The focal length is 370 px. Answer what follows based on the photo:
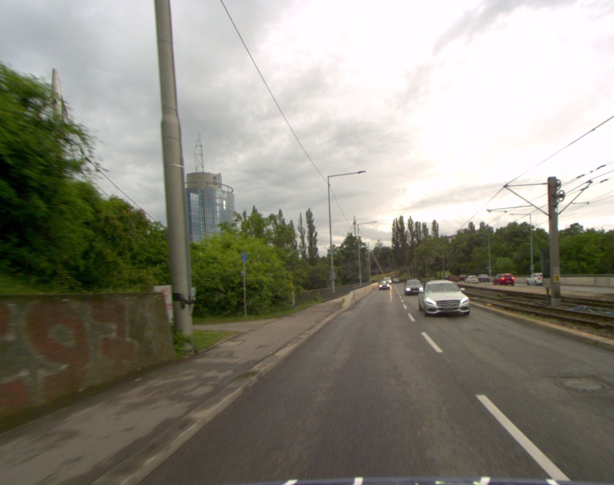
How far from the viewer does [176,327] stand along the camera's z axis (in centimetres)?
819

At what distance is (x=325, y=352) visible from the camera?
8918 millimetres

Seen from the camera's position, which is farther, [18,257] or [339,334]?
[339,334]

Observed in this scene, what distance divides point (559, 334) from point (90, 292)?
40.5ft

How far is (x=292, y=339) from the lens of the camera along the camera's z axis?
10.8m

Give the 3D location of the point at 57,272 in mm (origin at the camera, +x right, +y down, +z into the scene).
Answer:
(-5376, 730, 9132)

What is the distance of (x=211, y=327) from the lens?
1483 centimetres

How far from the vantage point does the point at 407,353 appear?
7.94 m

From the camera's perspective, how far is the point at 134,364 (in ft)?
21.1

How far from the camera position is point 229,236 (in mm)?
21303

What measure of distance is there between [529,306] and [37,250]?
19336mm

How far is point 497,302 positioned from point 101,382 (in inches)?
848

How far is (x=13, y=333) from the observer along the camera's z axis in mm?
4656

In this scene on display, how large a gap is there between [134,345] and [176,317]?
5.71 ft

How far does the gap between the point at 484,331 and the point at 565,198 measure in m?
10.9

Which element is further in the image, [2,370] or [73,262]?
[73,262]

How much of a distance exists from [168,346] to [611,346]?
8.93 metres

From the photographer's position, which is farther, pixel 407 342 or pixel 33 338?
pixel 407 342

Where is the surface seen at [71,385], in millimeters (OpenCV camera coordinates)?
(-3005, 1883, 5168)

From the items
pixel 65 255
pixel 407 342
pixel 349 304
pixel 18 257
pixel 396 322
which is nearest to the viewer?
pixel 18 257

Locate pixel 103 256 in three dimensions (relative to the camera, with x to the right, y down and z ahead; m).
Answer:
(-4.91, 0.42, 10.15)

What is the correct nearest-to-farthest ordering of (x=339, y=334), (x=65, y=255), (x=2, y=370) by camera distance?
(x=2, y=370), (x=65, y=255), (x=339, y=334)

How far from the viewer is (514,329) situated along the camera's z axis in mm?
10223
